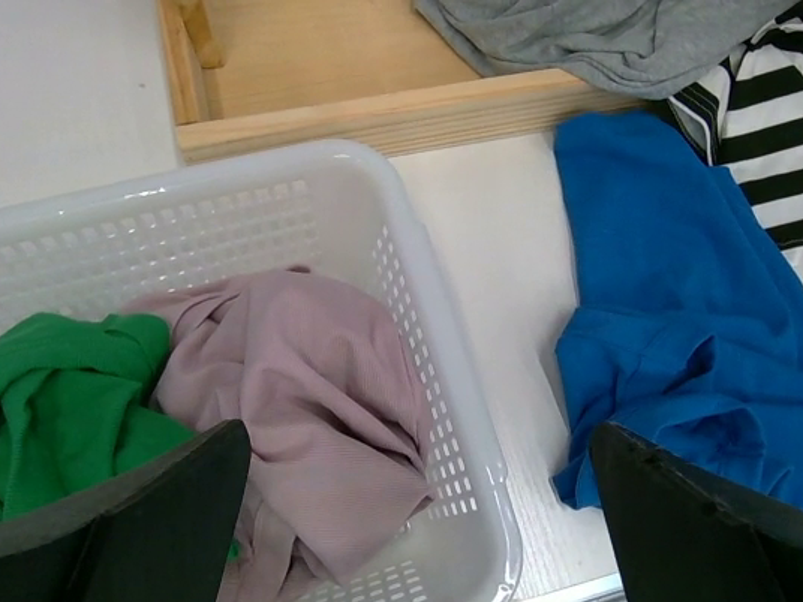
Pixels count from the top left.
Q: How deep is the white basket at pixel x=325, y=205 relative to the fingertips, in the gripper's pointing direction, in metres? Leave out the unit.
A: 0.211
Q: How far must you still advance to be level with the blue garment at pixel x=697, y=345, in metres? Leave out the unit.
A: 0.166
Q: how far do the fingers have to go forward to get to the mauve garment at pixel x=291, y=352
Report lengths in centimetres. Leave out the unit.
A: 10.4
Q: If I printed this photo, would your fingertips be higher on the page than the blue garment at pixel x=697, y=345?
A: no
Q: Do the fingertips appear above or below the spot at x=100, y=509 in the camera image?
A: above
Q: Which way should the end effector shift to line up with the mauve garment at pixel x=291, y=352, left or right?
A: left
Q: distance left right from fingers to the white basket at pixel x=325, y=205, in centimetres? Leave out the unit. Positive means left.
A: 6.2
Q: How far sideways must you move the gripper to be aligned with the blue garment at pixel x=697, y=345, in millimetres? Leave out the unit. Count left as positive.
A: -168
